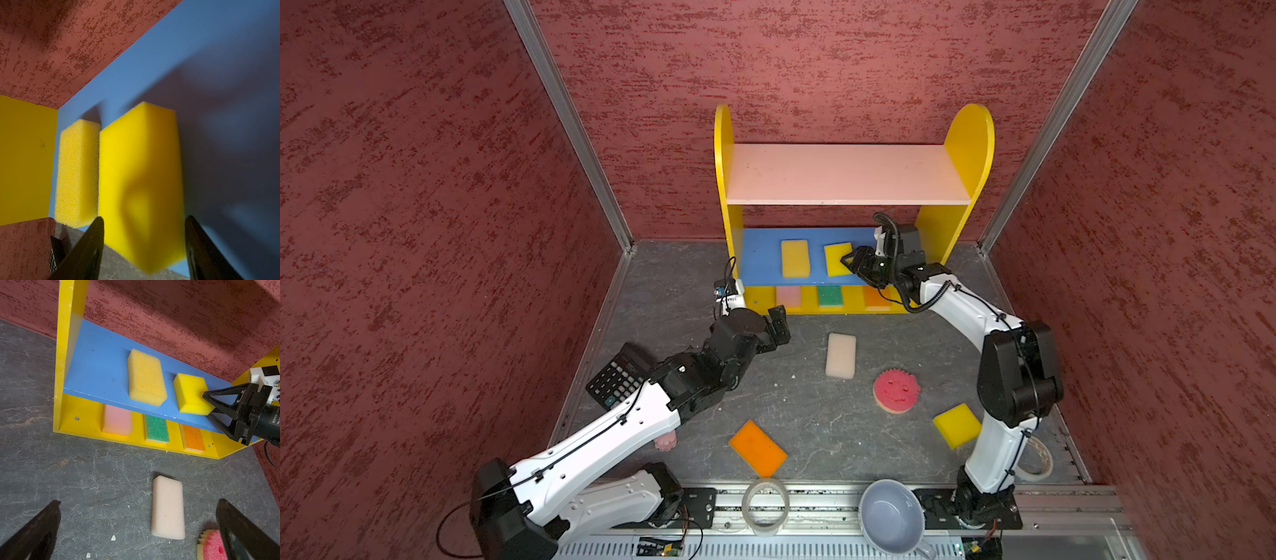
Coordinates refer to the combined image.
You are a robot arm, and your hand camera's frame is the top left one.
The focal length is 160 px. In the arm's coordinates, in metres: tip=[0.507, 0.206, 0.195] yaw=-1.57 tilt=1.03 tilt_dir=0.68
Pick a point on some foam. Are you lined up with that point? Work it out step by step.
Foam: pixel (138, 170)
Going straight down, the gripper lands at: (139, 225)
Gap right in the picture ≈ 0.002 m
Gap up in the picture ≈ 0.031 m
Picture right, in the arm's axes = (cos(yaw), sin(yaw)) = (cos(-1.57), sin(-1.57)) = (0.001, -1.000)
Picture up, in the arm's axes = (-sin(yaw), cos(yaw)) = (1.000, 0.001)
Move = gap right × picture right + gap up × picture up = 0.002 × (0.001, -1.000) + 0.031 × (1.000, 0.001) = (0.031, -0.002) m
Goal = tip + move = (0.507, 0.206) + (0.031, -0.002) = (0.538, 0.204) m
Distance to move = √(0.031² + (-0.002)²) = 0.031 m
Lined up (within 0.02 m)? 0.031 ≥ 0.02, so no
